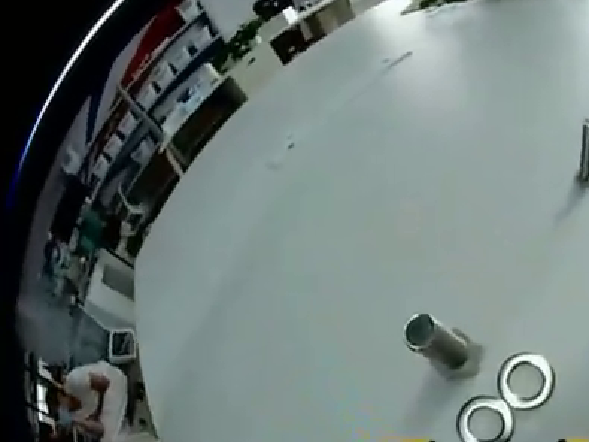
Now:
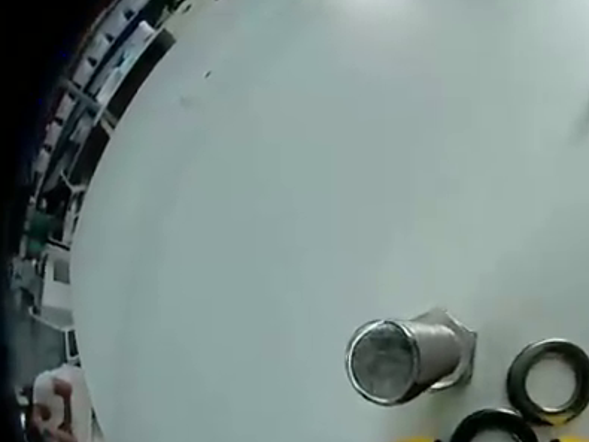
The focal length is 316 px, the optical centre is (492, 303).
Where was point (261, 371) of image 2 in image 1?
[333, 365]
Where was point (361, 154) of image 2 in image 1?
[416, 232]
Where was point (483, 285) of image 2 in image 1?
[487, 318]
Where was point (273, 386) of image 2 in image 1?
[340, 376]
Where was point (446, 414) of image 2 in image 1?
[457, 398]
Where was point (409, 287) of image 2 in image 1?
[442, 317]
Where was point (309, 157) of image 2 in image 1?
[381, 229]
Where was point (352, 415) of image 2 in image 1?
[394, 397]
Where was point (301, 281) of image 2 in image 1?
[372, 309]
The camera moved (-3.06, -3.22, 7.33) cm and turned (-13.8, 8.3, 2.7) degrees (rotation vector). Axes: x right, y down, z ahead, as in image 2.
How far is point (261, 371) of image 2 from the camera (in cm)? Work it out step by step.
Same point in image 1: (333, 365)
Lens distortion: too large to triangulate
Depth ≈ 13.1 cm
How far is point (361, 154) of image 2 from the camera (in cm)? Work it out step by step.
Same point in image 1: (416, 232)
Lens distortion: too large to triangulate
Depth ≈ 14.1 cm
